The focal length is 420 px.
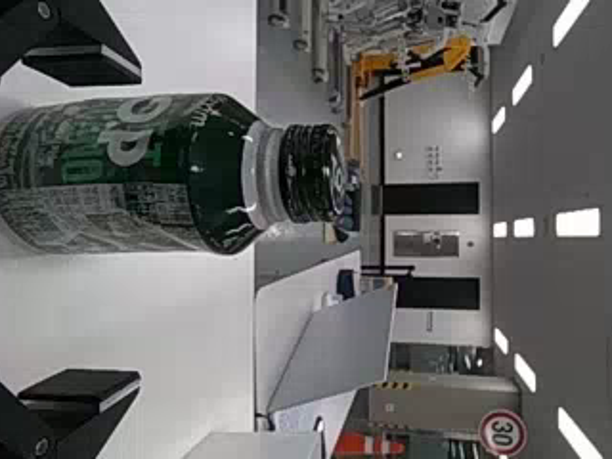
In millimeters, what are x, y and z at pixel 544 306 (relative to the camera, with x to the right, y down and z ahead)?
(3297, 1076, 5475)

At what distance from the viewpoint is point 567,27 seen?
462.3 centimetres

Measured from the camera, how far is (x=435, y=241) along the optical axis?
29.744ft

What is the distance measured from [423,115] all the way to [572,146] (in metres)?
4.867

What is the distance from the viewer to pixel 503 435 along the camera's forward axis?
12.847 feet

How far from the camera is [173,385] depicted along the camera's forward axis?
0.291m

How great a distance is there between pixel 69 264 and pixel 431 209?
934.6 centimetres

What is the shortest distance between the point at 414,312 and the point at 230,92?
9453mm

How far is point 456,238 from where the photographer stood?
29.278 feet

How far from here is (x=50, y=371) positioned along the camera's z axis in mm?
199

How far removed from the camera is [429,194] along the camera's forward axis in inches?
357.70

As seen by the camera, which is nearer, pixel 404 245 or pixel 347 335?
pixel 347 335

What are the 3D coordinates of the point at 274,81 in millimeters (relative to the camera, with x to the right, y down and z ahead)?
(-213, -1026, 2876)

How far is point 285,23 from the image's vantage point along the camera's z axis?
2.782 m

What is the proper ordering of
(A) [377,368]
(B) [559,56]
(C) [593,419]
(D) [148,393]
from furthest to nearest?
(B) [559,56]
(C) [593,419]
(A) [377,368]
(D) [148,393]

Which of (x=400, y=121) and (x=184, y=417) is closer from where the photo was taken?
(x=184, y=417)

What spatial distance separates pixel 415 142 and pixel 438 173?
0.859 meters

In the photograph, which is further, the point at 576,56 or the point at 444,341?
the point at 444,341

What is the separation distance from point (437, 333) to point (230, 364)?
9503 mm

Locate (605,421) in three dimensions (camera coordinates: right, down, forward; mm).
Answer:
(2787, 1797, 3625)

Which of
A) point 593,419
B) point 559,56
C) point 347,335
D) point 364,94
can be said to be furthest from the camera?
point 364,94

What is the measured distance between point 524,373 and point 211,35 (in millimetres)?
7499

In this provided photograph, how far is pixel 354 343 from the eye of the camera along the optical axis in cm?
82.6
